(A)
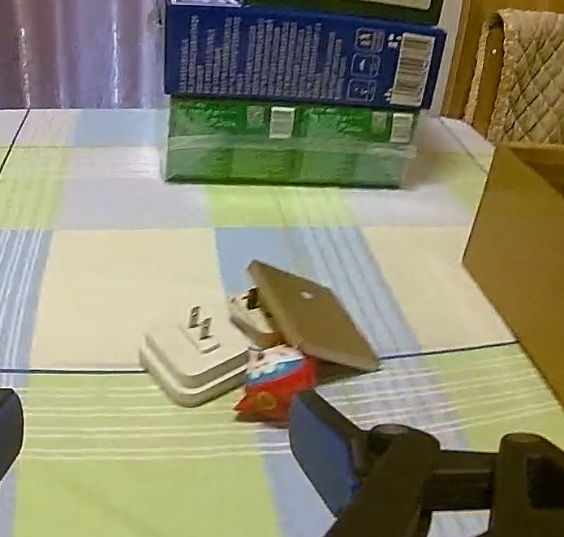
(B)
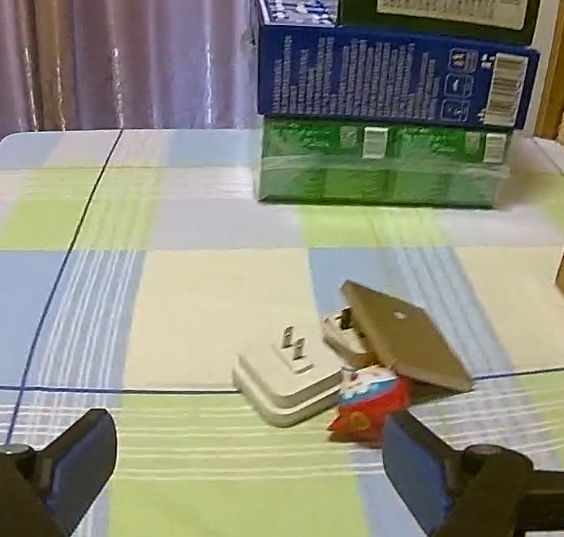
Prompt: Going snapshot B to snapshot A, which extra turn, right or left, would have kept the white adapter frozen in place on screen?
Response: Left

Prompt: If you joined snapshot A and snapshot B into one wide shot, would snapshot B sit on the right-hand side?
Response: No

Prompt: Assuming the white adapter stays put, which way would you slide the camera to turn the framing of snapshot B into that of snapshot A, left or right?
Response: Right

